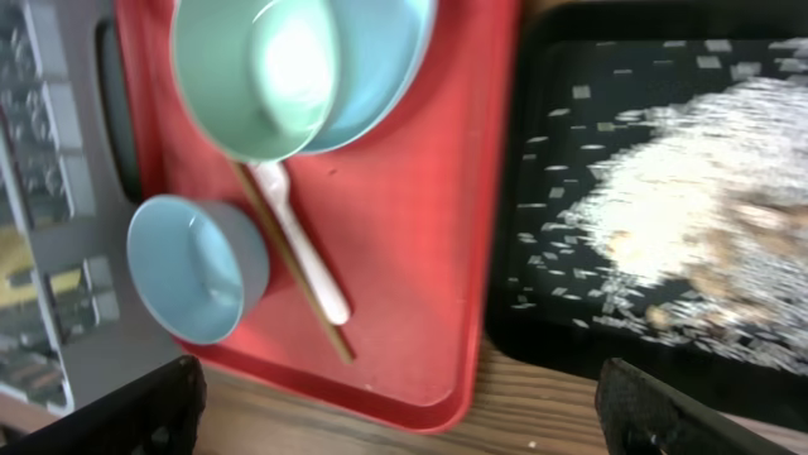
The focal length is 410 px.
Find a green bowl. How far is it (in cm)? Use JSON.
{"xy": [254, 46], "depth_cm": 28.3}
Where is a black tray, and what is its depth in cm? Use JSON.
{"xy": [755, 392], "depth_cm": 21.3}
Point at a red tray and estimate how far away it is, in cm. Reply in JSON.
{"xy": [394, 195], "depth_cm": 27.8}
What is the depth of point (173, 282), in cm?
35.2
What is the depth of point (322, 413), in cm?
36.3
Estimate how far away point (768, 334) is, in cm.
21.7
